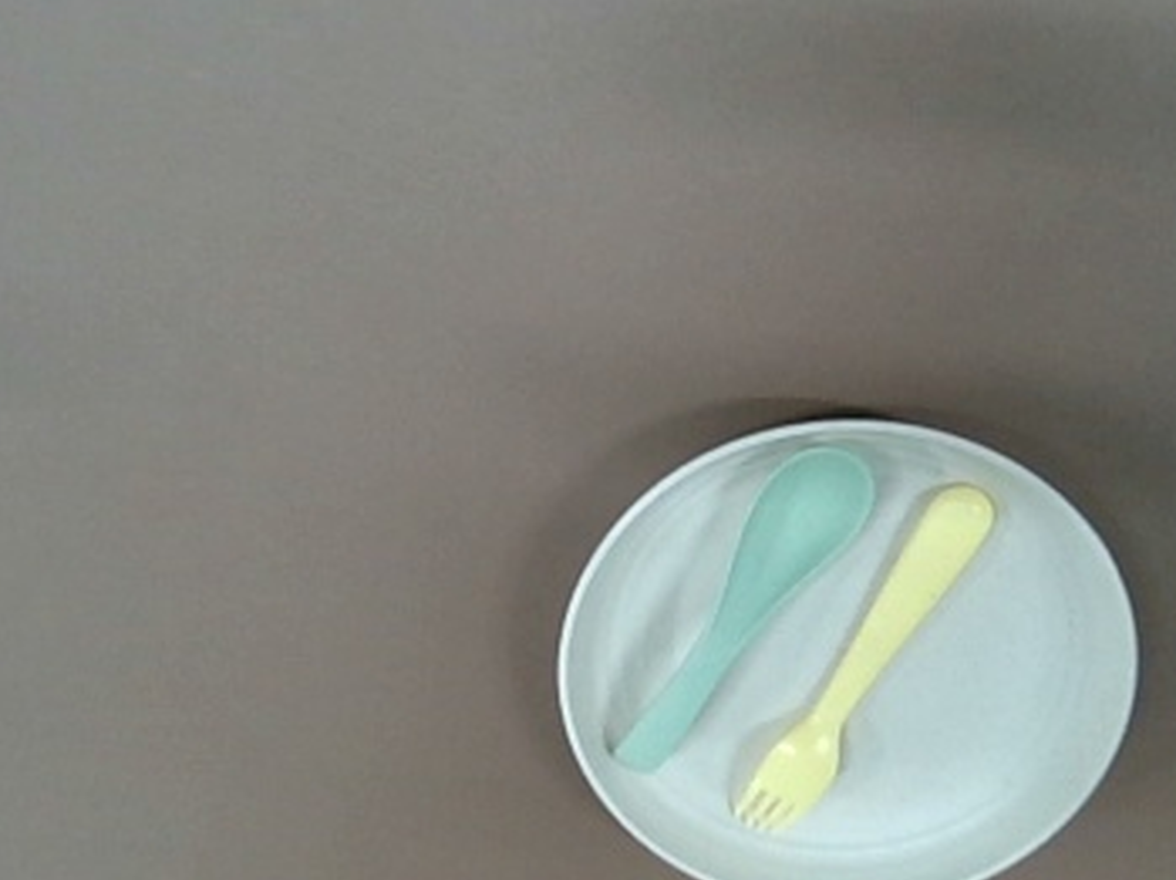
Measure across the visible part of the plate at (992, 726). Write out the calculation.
Physical span ≈ 19.9 cm
Edge pixels: (561, 665), (1133, 665)
Span in the image = 1133 − 561 = 572 px
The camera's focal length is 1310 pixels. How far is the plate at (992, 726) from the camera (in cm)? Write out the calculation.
Distance = focal length × physical span ÷ span in the image = 1310 × 19.9 ÷ 572 = 45.6 cm
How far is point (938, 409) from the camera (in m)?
0.436
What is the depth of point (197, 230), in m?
0.418
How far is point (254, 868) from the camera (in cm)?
52.9
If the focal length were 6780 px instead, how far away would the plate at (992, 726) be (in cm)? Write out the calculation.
Distance = focal length × physical span ÷ span in the image = 6780 × 19.9 ÷ 572 = 235.9 cm
